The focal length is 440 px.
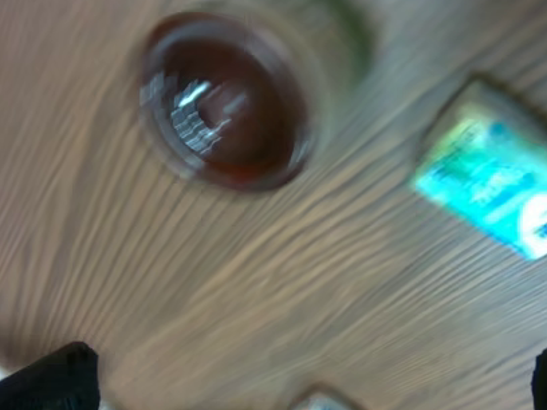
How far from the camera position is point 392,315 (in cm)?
27.3

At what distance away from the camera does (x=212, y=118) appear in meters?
0.141

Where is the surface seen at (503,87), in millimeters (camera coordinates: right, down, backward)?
(102, -52, -182)

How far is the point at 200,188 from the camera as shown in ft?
0.893

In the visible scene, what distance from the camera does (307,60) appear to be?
13.2 centimetres

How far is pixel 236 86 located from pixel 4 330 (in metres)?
0.430

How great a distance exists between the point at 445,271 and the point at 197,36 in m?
0.187

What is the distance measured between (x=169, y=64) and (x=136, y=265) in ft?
0.736

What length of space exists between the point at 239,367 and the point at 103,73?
23.9 centimetres

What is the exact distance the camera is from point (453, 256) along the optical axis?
0.770ft

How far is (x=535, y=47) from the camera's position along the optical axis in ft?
0.556

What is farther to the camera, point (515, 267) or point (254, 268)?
point (254, 268)

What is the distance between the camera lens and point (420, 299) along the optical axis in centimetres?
25.9

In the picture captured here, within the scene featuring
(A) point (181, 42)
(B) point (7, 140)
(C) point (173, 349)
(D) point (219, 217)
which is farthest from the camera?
(C) point (173, 349)

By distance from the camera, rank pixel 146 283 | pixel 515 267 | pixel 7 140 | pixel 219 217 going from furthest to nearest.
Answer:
pixel 146 283
pixel 7 140
pixel 219 217
pixel 515 267

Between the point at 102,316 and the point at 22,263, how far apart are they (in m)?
0.077

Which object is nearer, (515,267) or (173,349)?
(515,267)

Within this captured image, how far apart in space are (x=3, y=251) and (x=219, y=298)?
189mm

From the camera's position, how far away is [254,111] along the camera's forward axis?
0.135m

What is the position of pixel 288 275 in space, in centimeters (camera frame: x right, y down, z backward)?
(1.1, 4.6, -28.5)

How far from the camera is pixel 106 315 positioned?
379 millimetres

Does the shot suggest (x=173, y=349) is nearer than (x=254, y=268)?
No

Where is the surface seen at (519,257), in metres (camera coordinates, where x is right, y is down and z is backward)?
(0.133, 0.029, -0.221)
